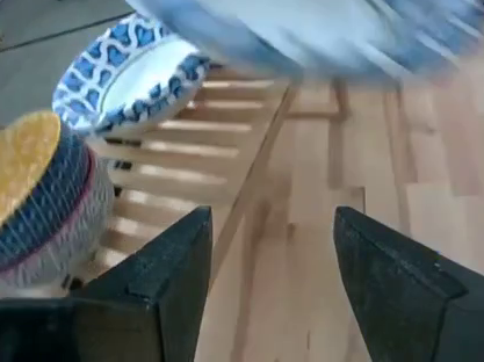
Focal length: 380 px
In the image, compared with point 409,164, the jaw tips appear lower.
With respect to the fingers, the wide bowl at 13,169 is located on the left.
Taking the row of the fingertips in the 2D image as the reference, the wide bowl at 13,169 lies above it.
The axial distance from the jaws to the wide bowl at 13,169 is 16.2 centimeters.
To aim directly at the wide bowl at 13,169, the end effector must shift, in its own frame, down.
